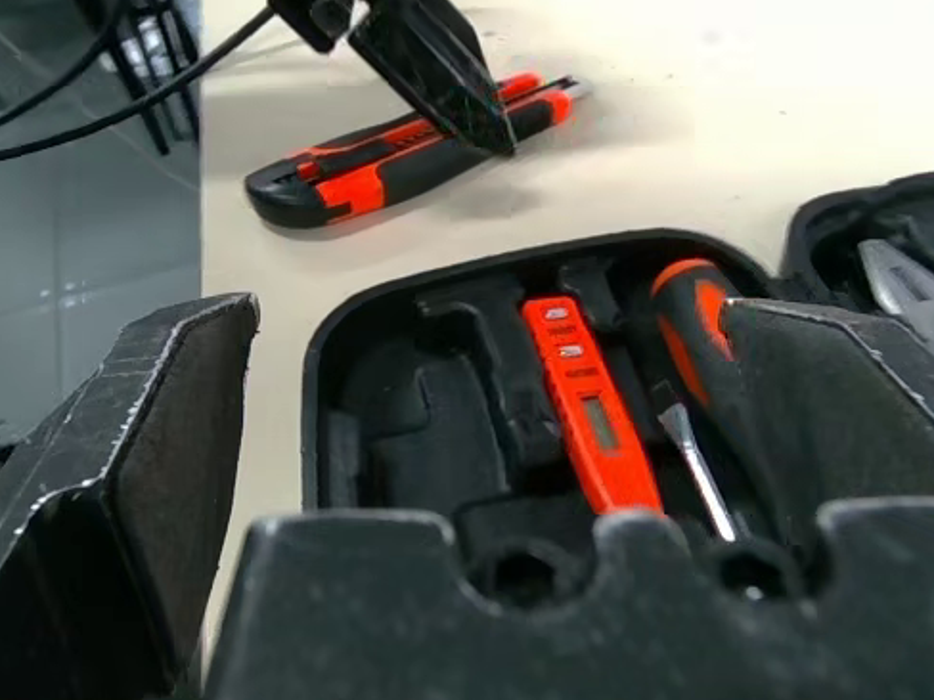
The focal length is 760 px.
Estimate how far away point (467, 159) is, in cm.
29.9
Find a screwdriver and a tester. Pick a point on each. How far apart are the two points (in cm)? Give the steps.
Screwdriver: pixel (697, 461), depth ≈ 19.6 cm
Tester: pixel (584, 417), depth ≈ 20.1 cm
Gap in the image plane ≈ 3.0 cm
Depth gap = 20.1 − 19.6 = 0.5 cm
Distance = √(gap in the image plane² + depth gap²) = √(3.0² + 0.5²) = 3.0 cm
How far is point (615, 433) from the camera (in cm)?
19.8
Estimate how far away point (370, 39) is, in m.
0.267
